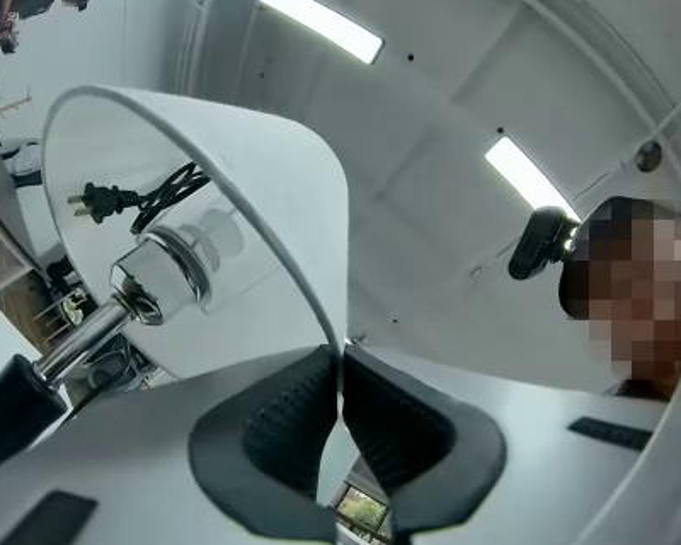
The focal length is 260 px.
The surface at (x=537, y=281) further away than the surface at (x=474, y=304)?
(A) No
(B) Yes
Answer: A
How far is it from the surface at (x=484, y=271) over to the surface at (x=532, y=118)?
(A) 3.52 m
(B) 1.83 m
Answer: B
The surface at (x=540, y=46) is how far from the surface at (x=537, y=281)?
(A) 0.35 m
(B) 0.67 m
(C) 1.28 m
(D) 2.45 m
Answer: D
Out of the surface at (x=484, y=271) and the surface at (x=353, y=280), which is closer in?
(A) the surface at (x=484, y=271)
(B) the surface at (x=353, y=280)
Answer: A
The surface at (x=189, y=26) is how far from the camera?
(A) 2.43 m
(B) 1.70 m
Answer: B
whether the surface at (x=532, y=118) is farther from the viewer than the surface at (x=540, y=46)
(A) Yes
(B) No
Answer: A
